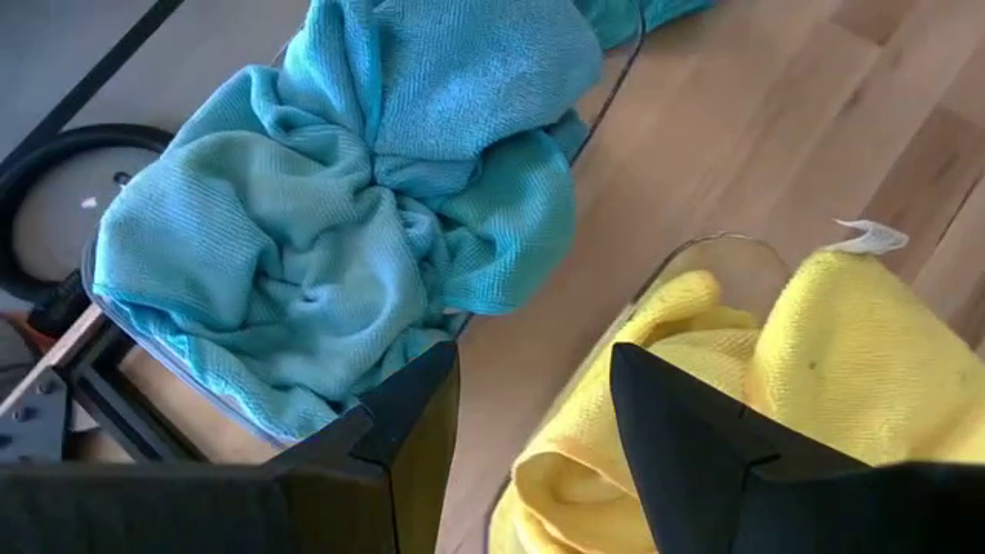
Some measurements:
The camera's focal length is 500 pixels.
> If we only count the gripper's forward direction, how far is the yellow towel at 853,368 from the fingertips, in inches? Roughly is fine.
3 inches
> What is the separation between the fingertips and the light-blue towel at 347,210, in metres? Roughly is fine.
0.15 metres
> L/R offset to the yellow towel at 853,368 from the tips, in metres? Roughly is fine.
0.12 metres right
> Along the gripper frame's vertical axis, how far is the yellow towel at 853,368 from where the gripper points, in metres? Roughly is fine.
0.04 metres down
